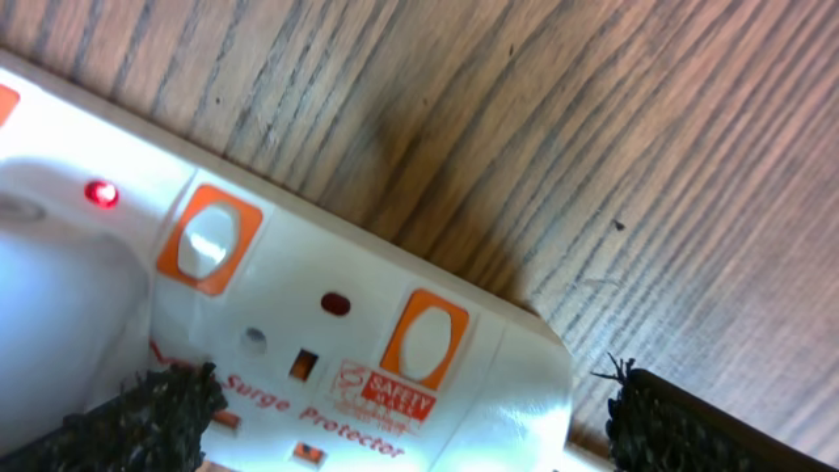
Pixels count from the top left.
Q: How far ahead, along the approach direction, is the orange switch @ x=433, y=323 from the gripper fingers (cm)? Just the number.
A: 1.2
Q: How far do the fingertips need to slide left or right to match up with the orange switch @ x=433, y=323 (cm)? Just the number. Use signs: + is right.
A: 0.4
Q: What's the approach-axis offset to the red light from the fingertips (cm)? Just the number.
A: 1.2
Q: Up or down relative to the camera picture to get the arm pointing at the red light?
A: up
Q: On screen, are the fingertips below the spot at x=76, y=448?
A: no
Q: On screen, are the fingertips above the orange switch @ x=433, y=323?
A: no
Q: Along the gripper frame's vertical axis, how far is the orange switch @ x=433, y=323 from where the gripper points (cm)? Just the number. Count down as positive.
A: -1.0
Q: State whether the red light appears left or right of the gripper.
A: left
